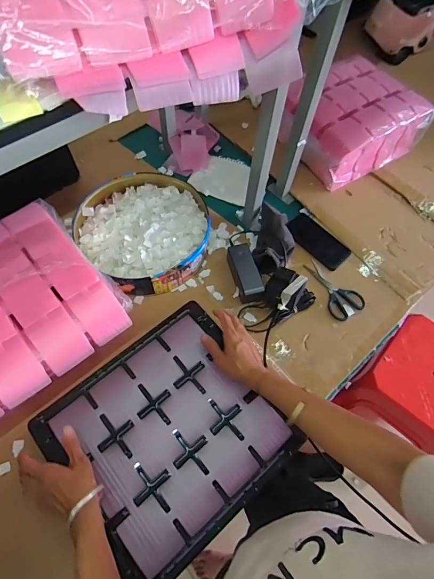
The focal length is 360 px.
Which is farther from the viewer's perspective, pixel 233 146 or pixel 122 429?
pixel 233 146

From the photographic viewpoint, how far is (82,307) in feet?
2.083

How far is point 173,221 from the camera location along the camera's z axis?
82.7cm

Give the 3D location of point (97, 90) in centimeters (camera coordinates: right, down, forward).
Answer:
(-13.3, -22.2, 39.6)

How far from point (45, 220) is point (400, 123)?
863 millimetres

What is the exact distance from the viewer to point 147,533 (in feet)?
1.821

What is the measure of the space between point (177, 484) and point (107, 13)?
2.149ft

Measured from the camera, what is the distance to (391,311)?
804mm

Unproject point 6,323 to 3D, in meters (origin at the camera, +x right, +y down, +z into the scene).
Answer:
(-0.360, 0.059, 0.607)

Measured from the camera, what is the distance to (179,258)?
2.536 feet

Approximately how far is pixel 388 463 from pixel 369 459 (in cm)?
2.3

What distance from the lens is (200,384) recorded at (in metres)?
0.664

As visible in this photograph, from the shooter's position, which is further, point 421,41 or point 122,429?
point 421,41

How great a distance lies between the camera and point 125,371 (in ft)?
2.167

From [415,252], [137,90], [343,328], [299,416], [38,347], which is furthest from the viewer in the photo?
[415,252]

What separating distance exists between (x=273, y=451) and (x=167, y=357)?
25.3 cm

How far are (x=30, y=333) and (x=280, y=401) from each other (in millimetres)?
432

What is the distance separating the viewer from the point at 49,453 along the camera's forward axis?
1.961 ft

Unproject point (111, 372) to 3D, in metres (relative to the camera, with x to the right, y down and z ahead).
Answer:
(-0.196, 0.154, 0.660)

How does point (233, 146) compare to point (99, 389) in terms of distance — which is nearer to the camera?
point (99, 389)

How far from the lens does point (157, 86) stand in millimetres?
422

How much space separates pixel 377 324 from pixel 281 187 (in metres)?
0.415

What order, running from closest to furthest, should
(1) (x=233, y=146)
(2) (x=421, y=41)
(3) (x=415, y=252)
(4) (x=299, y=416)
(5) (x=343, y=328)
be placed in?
(4) (x=299, y=416)
(5) (x=343, y=328)
(3) (x=415, y=252)
(1) (x=233, y=146)
(2) (x=421, y=41)
